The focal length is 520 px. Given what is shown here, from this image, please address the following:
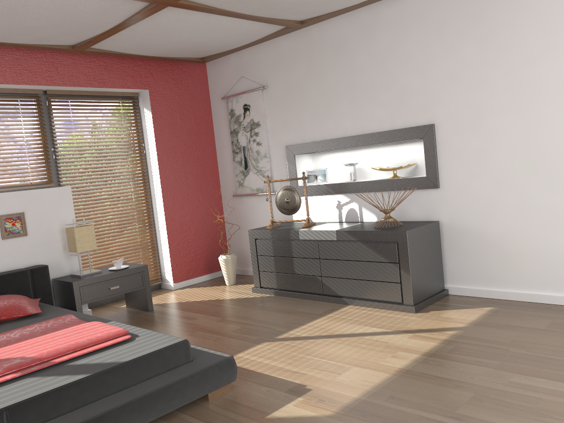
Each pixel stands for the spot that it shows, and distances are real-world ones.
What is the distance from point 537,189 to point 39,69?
416 centimetres

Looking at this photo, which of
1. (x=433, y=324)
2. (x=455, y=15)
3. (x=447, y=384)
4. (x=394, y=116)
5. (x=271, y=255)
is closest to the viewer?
(x=447, y=384)

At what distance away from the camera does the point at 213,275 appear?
5.90 meters

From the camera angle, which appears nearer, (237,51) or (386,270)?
(386,270)

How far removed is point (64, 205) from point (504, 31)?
380cm

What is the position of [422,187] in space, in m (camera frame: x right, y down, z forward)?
(1.14, -0.20, 4.26)

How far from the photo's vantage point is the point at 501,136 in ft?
12.5

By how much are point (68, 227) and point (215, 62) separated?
2.44 meters

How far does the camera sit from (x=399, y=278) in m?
3.89

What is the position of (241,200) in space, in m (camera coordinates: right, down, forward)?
(-0.45, -0.12, 5.82)

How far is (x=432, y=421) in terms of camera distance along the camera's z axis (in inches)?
88.8

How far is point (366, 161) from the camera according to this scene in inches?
193

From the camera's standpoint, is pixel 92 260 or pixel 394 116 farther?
pixel 92 260

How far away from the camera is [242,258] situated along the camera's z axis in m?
5.94

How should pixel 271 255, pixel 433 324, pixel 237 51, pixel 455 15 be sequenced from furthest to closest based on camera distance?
1. pixel 237 51
2. pixel 271 255
3. pixel 455 15
4. pixel 433 324

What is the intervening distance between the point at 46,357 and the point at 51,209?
88.5 inches

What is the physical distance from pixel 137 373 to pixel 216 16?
108 inches

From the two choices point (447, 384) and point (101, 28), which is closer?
point (447, 384)

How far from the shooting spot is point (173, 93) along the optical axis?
5.60 m

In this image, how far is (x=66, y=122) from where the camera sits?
4985 millimetres

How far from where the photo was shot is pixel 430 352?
304 cm

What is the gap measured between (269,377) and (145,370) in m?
0.71

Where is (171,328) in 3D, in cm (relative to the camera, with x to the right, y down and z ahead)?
(-87, 92, 408)
